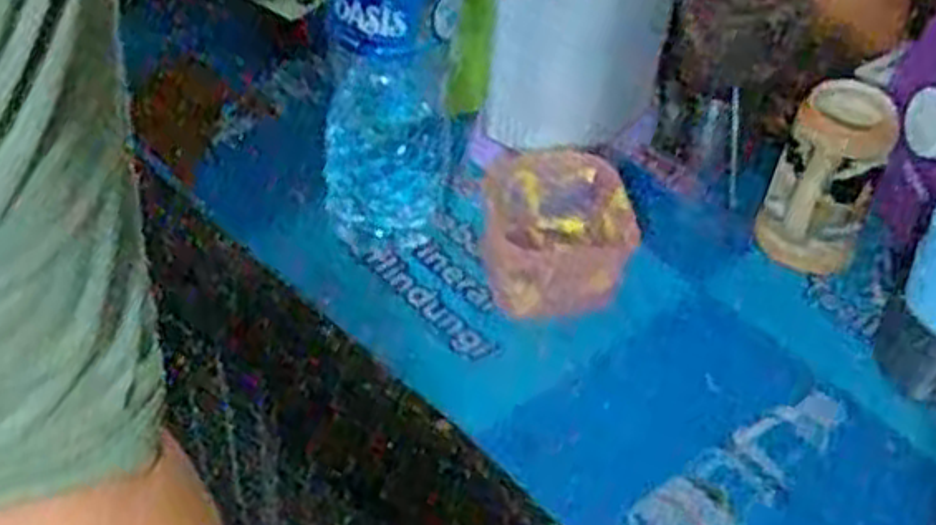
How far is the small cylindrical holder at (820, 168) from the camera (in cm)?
80.9
